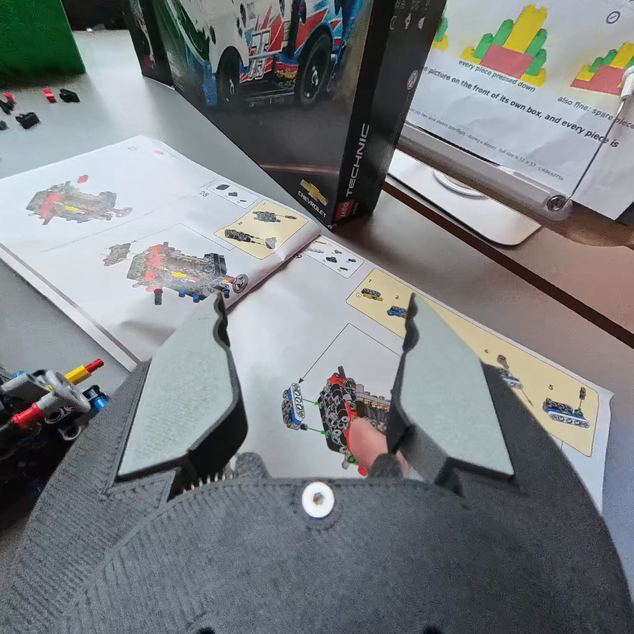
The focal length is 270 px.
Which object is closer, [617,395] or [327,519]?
[327,519]

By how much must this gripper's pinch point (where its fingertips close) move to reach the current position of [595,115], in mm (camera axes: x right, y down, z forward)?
(209, -137, 47)

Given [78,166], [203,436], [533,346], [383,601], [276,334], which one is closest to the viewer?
[383,601]

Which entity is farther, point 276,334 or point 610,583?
point 276,334

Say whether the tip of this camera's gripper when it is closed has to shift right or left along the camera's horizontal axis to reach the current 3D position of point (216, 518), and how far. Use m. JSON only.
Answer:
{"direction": "left", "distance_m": 0.017}

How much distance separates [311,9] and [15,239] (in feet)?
0.892

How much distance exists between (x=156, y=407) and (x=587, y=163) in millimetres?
319

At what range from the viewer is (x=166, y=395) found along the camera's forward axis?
0.075m

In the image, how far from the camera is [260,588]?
40 millimetres

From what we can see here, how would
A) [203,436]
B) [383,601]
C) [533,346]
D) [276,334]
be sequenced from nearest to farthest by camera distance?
[383,601]
[203,436]
[276,334]
[533,346]

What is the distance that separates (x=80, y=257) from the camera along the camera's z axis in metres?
0.191

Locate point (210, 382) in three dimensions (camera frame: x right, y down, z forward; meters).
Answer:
(-0.032, 0.020, 0.079)

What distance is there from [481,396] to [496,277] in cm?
23.7

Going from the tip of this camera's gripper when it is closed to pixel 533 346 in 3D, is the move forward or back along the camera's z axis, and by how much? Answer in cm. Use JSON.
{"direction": "forward", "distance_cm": 6.7}

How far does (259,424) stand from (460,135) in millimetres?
292

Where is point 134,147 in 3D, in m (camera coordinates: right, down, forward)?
(-0.210, -0.195, 0.306)

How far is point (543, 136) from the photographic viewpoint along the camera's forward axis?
0.705 ft

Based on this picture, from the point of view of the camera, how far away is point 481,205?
0.332 meters

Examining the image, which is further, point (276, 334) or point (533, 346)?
point (533, 346)

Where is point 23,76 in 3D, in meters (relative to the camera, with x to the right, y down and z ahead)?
(-0.411, -0.337, 0.373)

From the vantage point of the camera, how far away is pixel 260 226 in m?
0.244

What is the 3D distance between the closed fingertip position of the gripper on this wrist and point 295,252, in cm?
9.6

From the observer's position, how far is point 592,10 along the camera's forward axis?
190mm

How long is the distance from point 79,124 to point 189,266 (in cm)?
30.0

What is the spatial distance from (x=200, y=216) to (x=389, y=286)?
185 mm

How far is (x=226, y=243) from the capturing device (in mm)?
224

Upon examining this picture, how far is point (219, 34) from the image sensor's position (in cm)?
27.2
